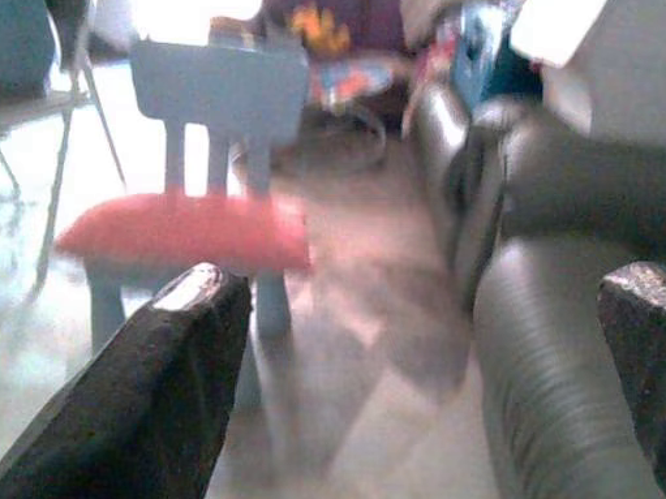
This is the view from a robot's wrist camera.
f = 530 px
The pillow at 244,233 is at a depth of 94.4 cm.
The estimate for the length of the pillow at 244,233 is 40.3 cm.
